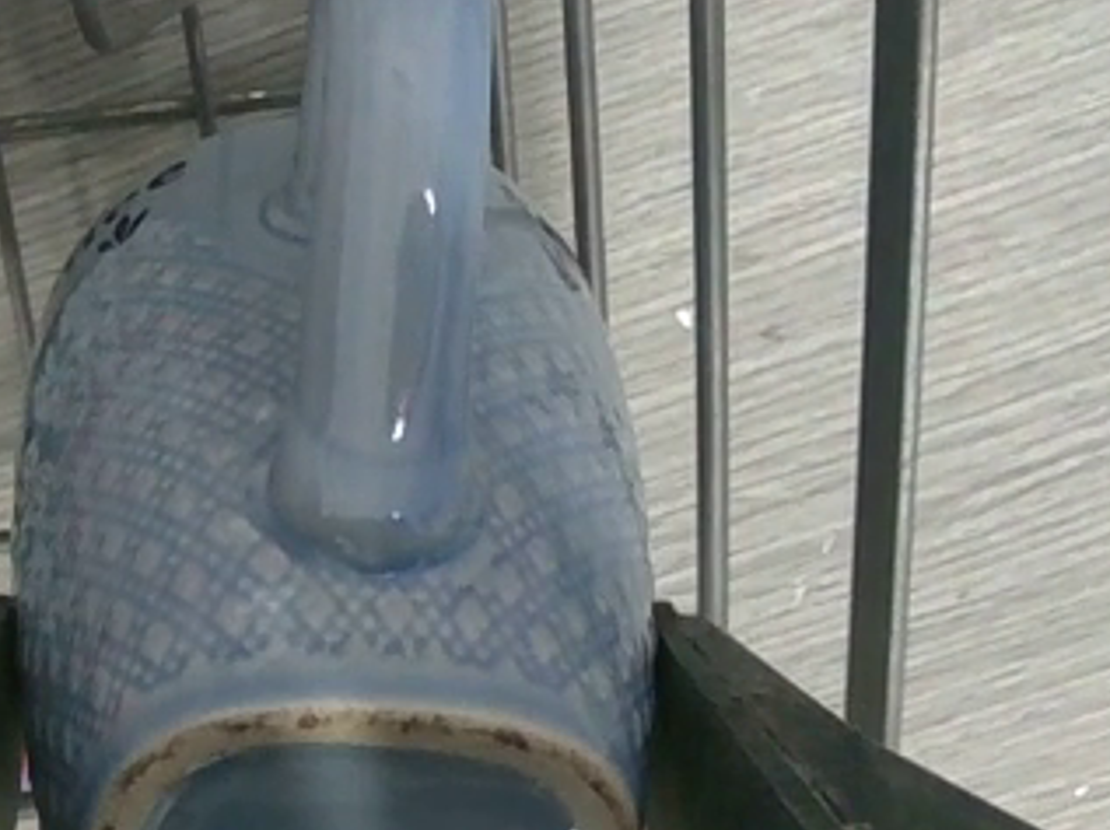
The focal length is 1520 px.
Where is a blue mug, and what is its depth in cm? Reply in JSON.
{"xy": [334, 523], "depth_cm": 11.9}
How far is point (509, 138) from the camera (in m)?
0.235
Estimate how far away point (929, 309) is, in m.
0.249
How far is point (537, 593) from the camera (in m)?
0.123
